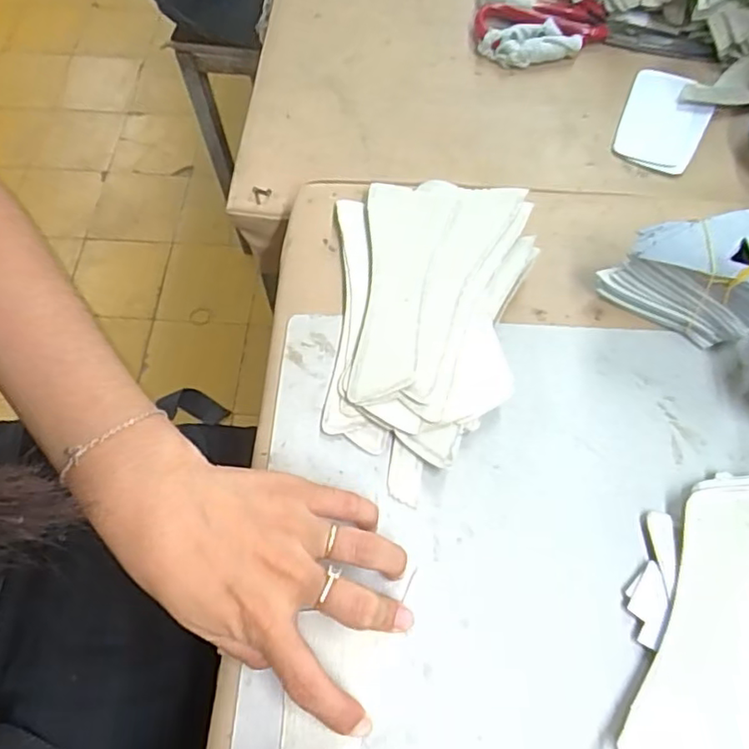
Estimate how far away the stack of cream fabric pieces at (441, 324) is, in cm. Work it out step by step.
Edges: (434, 181), (414, 506)
True size ≈ 19.9 cm
Apparent size = √((434 - 414)² + (506 - 181)²) = 326 px
Focal length ≈ 610 px
Depth = focal length · true size / apparent size = 610 · 19.9 / 326 = 37.2 cm
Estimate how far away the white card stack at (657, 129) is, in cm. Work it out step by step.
Edges: (683, 77), (648, 170)
True size ≈ 8.2 cm
Apparent size = √((683 - 648)² + (170 - 77)²) = 99 px
Depth = focal length · true size / apparent size = 610 · 8.2 / 99 = 50.5 cm
